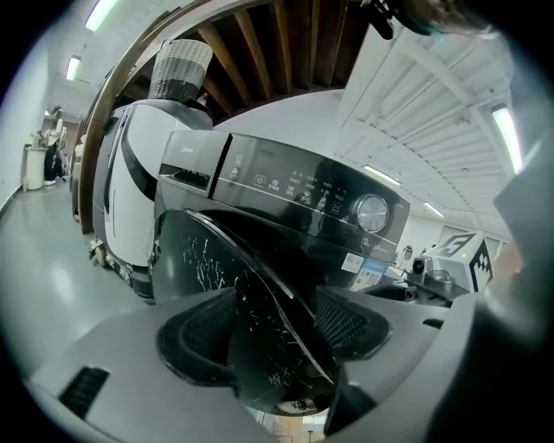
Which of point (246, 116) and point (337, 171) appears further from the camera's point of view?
point (246, 116)

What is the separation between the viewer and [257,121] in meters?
1.42

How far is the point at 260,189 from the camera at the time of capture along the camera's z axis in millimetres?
215

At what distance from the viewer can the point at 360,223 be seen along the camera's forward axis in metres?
0.19

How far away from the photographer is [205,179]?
8.93 inches

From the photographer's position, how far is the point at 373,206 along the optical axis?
0.19 meters

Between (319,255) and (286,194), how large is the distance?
120mm

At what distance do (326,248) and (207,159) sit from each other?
277 millimetres

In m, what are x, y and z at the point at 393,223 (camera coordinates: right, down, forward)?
(0.226, 0.000, 0.203)

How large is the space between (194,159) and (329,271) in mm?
343

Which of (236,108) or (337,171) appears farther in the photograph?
(236,108)

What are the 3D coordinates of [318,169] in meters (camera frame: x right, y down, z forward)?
(0.070, -0.090, 0.200)

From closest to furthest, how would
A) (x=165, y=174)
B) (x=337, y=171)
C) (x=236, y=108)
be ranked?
(x=337, y=171) → (x=165, y=174) → (x=236, y=108)

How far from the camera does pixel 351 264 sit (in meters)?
0.22

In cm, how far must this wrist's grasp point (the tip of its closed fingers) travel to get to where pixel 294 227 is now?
11.8

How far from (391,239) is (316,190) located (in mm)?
183

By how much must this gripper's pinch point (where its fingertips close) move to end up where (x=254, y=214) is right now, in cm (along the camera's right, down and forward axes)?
(-4.5, -7.0, 11.3)

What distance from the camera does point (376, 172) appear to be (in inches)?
127.29

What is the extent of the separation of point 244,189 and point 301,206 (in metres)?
0.10

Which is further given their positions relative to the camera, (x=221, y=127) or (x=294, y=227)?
(x=221, y=127)

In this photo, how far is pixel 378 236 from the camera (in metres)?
0.21

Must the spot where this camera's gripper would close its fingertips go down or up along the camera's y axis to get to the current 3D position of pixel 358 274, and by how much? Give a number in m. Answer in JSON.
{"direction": "down", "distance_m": 0.045}

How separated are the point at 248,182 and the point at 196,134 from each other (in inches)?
6.63

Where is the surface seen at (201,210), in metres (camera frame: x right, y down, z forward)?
(-0.152, -0.026, 0.242)

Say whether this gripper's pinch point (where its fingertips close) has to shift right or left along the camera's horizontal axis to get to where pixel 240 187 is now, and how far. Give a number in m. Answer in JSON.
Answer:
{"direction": "left", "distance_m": 0.072}

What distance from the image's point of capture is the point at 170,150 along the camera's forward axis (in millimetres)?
242

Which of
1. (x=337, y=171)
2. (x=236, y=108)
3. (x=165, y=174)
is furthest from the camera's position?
(x=236, y=108)
